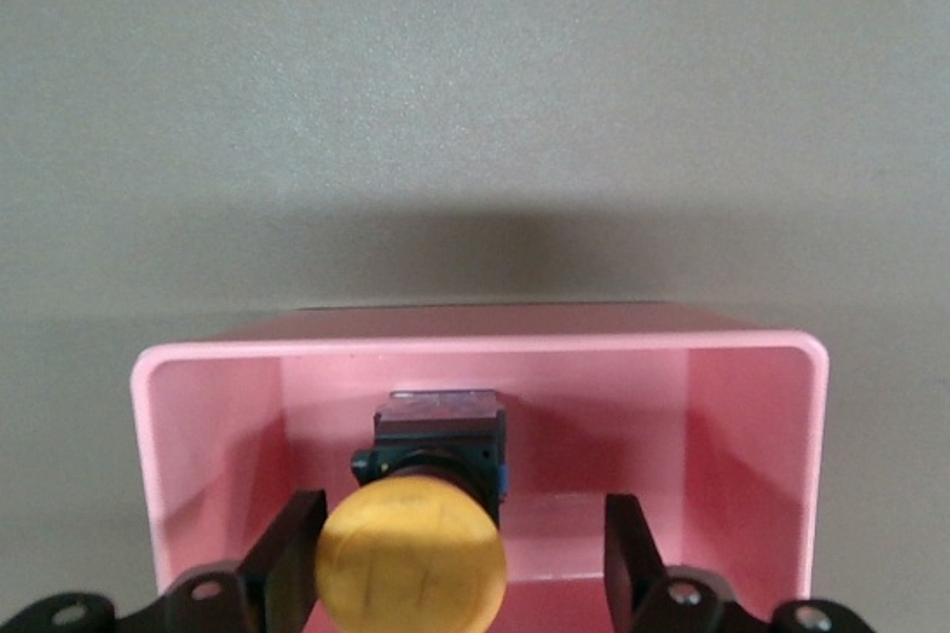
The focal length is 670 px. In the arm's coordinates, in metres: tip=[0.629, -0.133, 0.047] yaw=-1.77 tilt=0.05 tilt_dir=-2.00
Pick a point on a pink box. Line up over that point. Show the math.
Pink box: pixel (742, 455)
Where the gripper would land: (469, 526)
Gap right in the picture ~ 0.073 m
Gap up in the picture ~ 0.011 m
Picture right, in the arm's axes = (cos(yaw), sin(yaw)) = (cos(-1.77), sin(-1.77)) = (-0.198, -0.980)
Picture up, in the arm's axes = (-sin(yaw), cos(yaw)) = (0.980, -0.198)
Move = gap right * picture right + gap up * picture up = 0.073 * (-0.198, -0.980) + 0.011 * (0.980, -0.198) = (-0.004, -0.074) m
Target = tip + move = (0.629, -0.133) + (-0.004, -0.074) = (0.625, -0.207) m
Distance to move = sqrt((-0.004)**2 + (-0.074)**2) = 0.074 m
Already lined up (within 0.02 m)? 0.074 >= 0.02, so no
